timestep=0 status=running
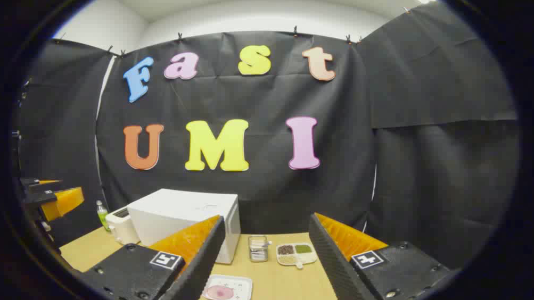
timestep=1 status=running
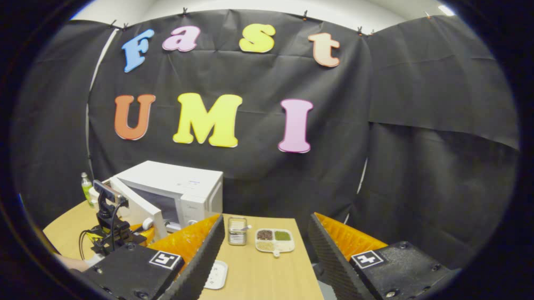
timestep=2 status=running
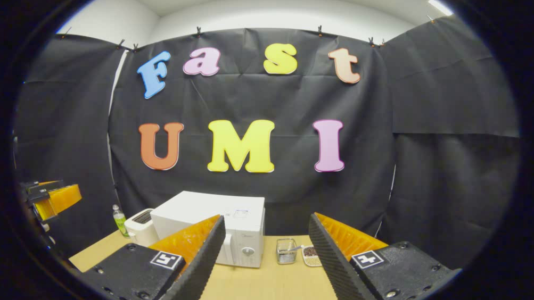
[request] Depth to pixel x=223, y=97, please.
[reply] Around 854 mm.
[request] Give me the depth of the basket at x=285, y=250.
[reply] The depth is 564 mm.
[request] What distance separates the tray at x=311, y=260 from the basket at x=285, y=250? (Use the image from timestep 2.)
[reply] I get 117 mm.
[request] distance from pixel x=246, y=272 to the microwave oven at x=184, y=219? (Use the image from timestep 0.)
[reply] Approximately 317 mm.
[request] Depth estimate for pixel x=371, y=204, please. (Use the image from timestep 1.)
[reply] 769 mm from the camera.
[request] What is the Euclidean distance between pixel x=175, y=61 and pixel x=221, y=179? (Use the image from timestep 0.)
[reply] That's roughly 884 mm.
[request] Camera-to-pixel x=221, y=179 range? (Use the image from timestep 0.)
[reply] It's about 882 mm away.
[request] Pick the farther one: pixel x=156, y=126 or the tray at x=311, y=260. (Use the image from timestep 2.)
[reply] The farther one is pixel x=156, y=126.
